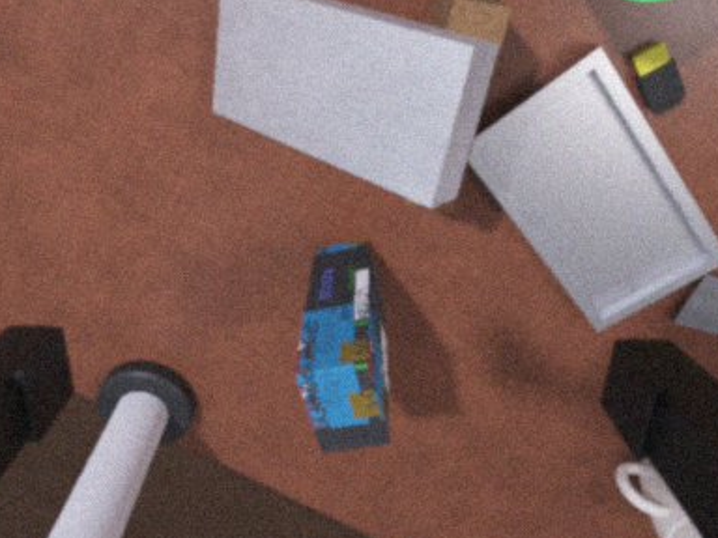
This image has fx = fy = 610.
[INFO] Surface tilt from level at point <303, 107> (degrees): 37
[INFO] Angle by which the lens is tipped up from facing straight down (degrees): 29
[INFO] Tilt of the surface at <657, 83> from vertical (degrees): 89
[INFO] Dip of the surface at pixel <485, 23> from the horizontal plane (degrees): 0
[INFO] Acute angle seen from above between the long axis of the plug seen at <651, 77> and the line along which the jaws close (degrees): 57
